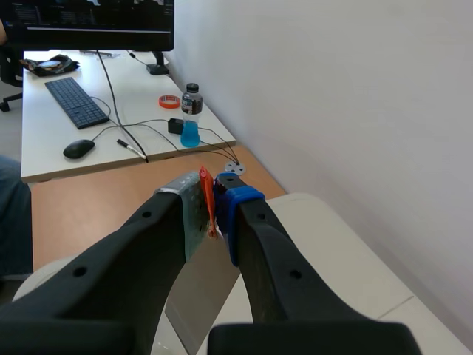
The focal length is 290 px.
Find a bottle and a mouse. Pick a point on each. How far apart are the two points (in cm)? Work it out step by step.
Bottle: at (193, 103), depth: about 91.9 cm
Mouse: at (77, 148), depth: about 89.0 cm
Offset in the image plane: about 38.3 cm
Depth offset = 91.9 - 89.0 = 2.9 cm
Straight-line distance = sqrt(offset in the image plane^2 + depth offset^2) = sqrt(38.3^2 + 2.9^2) = 38.4 cm
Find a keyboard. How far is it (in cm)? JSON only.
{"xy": [83, 111], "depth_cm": 106.5}
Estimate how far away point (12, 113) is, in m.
2.110
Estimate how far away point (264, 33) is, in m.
0.852
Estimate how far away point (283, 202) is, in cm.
57.6
